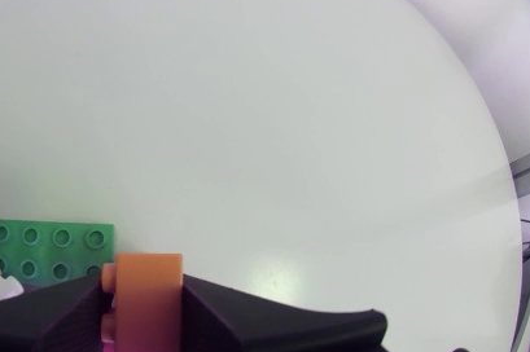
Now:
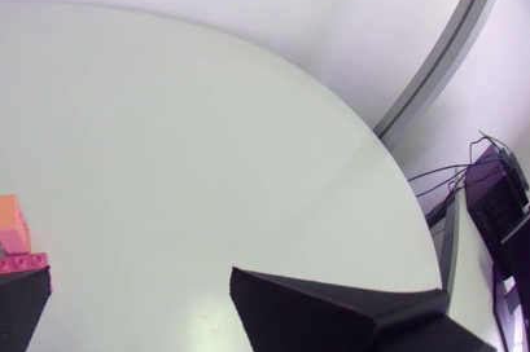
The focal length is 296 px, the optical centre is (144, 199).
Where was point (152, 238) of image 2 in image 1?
hidden
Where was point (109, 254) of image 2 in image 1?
hidden
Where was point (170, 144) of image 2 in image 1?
[370, 147]
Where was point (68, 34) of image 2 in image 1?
out of view
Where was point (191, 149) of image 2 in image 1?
[391, 162]
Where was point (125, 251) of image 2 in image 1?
hidden
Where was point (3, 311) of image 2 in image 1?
on the gripper
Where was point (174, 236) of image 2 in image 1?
hidden
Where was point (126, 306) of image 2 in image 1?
out of view
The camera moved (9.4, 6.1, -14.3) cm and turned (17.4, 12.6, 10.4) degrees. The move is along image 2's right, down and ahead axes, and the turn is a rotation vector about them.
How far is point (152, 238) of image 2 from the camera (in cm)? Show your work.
Same point in image 1: hidden, so can't triangulate
Estimated depth ≈ 28.6 cm
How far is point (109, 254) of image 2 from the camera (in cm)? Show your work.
Same point in image 1: hidden, so can't triangulate
Estimated depth ≈ 27.0 cm
